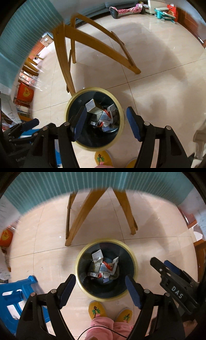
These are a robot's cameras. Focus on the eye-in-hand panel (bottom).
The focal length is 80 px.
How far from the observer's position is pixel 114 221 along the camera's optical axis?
423 millimetres

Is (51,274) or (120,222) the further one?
(120,222)

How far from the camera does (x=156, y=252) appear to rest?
0.39 meters

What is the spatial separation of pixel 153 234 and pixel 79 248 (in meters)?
0.45

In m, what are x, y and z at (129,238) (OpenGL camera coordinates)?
(0.152, 0.080, -0.398)

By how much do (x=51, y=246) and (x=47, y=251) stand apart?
0.04 metres

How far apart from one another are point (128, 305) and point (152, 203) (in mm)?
789

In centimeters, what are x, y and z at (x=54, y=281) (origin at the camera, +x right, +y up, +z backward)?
(-24.4, -14.3, -33.7)

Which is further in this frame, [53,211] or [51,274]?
[53,211]

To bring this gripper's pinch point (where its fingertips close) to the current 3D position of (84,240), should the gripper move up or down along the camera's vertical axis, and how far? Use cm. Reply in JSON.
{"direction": "up", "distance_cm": 10.0}

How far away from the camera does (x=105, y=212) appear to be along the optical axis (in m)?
0.43

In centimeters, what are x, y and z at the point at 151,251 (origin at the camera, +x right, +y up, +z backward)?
(28.8, 1.2, -39.0)

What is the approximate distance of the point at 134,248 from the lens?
0.39 m

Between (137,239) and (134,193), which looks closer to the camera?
(137,239)

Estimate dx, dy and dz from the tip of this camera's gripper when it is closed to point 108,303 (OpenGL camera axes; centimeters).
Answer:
(3.7, -20.8, -19.8)

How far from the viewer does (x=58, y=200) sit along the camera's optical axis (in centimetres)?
47.8

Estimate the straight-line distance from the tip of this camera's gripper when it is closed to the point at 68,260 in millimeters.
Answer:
292

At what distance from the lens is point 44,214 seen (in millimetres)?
433

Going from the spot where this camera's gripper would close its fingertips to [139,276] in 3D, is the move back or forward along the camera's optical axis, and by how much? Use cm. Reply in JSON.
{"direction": "forward", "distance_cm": 22.2}

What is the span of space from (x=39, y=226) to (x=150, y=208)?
0.85m

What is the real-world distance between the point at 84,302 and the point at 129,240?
0.39 metres

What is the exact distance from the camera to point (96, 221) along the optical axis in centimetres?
41.4

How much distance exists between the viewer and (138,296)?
2.64 inches

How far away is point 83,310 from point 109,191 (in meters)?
0.82

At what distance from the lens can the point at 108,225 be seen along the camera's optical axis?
0.41m
